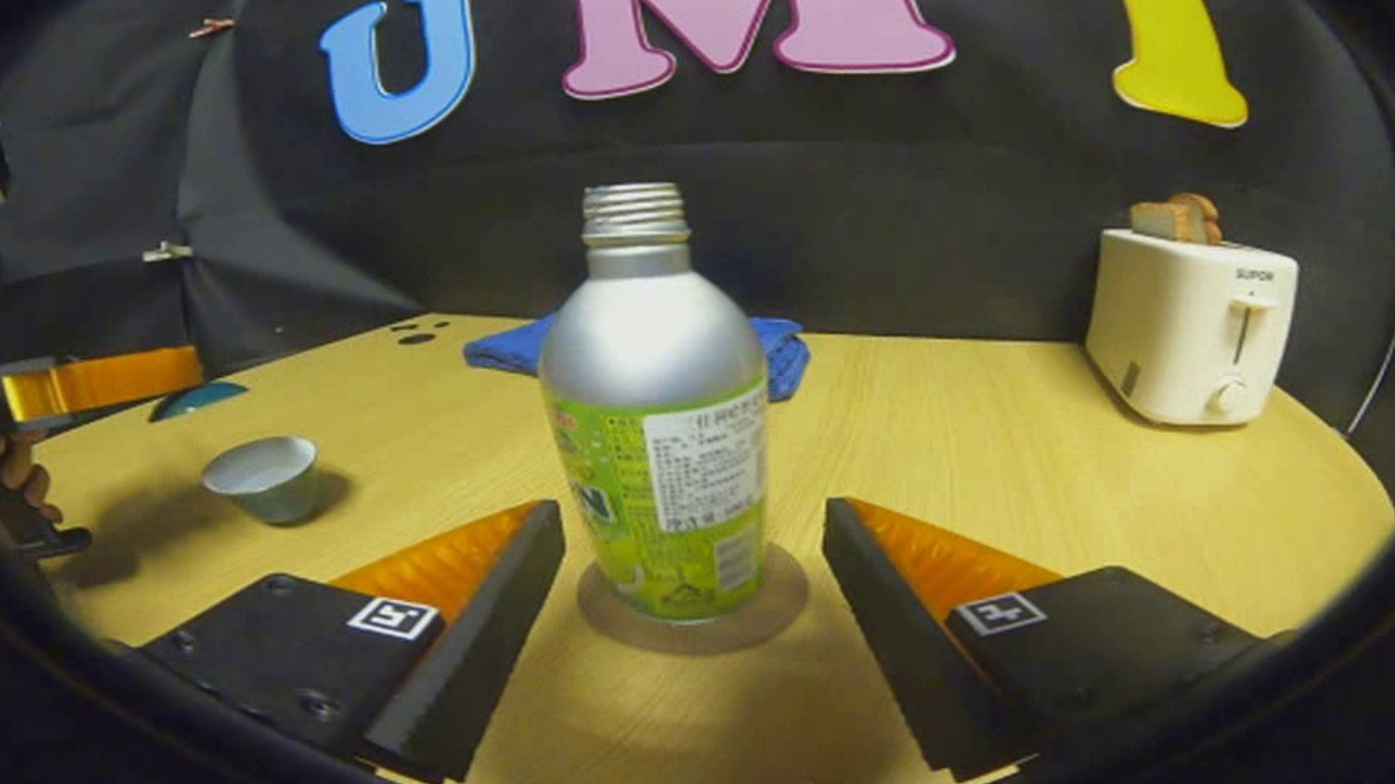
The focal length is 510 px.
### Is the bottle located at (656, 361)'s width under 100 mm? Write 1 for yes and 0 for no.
1

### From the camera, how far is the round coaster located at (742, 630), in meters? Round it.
0.17 m

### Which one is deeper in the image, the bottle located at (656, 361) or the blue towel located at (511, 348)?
the blue towel

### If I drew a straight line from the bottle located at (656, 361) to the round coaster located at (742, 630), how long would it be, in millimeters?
136 mm

